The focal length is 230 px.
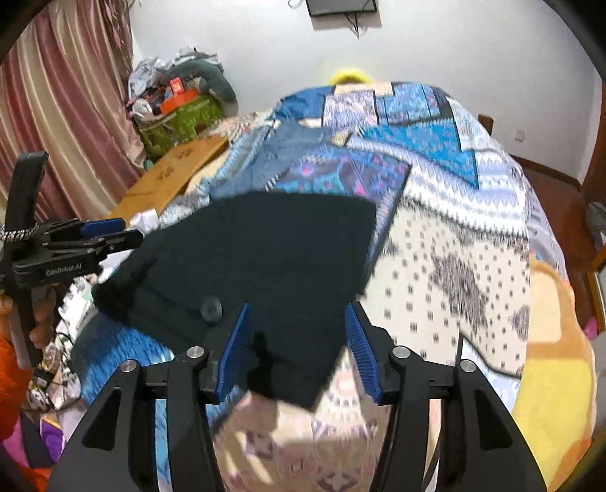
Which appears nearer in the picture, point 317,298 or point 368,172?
point 317,298

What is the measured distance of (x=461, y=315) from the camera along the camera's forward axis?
0.570 feet

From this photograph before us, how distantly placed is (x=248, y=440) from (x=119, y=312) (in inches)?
7.24

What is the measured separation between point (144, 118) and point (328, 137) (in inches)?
62.79

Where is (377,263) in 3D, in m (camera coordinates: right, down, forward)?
(0.079, 0.012, 0.217)

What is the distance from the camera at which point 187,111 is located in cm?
124.3

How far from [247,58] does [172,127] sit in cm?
72.1

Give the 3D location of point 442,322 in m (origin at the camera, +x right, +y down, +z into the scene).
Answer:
(0.124, 0.061, 0.164)

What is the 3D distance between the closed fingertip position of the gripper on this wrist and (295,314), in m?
0.037

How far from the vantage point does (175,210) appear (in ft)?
1.612

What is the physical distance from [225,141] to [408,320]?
871 millimetres

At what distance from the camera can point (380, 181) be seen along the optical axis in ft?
1.106

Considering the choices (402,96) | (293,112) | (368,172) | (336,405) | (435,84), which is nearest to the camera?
(336,405)

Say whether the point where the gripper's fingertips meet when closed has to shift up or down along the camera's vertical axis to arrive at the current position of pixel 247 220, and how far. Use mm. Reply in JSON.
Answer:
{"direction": "up", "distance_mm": 71}

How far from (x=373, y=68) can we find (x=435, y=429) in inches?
64.22

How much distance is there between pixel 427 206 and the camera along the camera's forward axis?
0.315 meters

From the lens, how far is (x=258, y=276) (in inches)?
7.71

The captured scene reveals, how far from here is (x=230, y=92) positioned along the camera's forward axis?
54.63 inches

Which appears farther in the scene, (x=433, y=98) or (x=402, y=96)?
(x=402, y=96)

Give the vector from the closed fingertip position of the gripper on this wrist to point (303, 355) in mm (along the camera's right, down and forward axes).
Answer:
(3, 32, 13)

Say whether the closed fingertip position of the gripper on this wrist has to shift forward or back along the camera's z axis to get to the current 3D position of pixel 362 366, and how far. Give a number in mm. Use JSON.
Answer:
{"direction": "back", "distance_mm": 50}

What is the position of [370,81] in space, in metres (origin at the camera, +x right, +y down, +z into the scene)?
(0.475, -1.076, 1.147)

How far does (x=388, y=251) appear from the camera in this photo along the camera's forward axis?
0.229 m

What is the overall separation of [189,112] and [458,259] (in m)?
1.676

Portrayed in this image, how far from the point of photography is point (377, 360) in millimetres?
72

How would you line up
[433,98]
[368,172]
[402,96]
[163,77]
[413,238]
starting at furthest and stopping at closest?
[163,77], [402,96], [433,98], [368,172], [413,238]

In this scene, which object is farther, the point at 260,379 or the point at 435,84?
the point at 435,84
